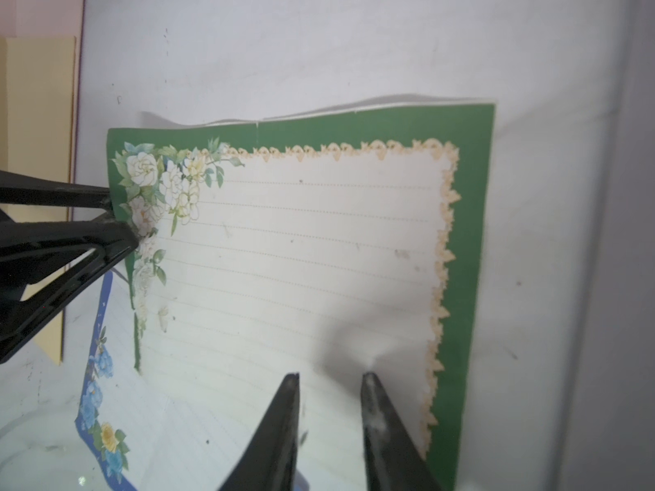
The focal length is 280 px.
How far off is the point at (38, 128) from whoever took this picture? No need to be exact.
=> 20 centimetres
The spot at pixel (536, 174) or the letter paper at (305, 237), farther from camera?
=> the letter paper at (305, 237)
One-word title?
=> Stationery
Which one is more distant from the lens: the spot at pixel (151, 131) or the spot at pixel (256, 22)?
=> the spot at pixel (151, 131)
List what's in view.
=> Floral-bordered papers, black grippers, tan paper-like item, pale surface
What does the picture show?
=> Black gripper fingers are around decorated sheets of lined paper with floral corners, lying on a pale surface.
